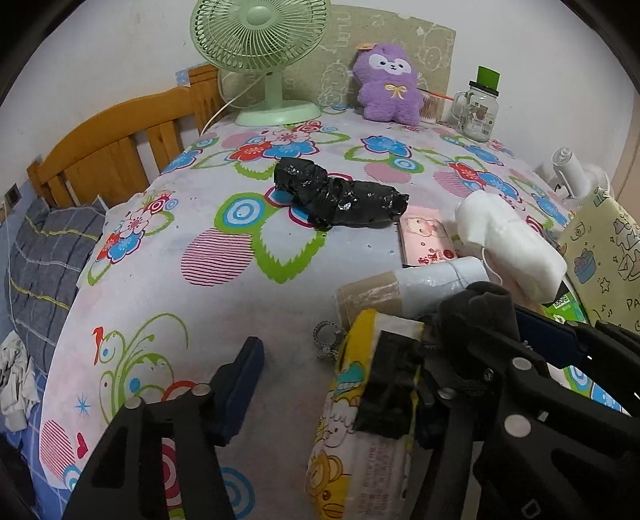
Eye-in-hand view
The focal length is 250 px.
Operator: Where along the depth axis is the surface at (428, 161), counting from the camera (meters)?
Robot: 0.283 m
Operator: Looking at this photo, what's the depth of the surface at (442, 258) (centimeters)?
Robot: 15.6 cm
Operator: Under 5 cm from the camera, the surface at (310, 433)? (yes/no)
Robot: No
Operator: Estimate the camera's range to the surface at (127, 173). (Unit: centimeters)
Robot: 52.2 cm
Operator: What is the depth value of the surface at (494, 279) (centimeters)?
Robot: 12.3 cm
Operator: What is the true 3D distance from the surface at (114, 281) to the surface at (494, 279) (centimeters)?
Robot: 27.7 cm
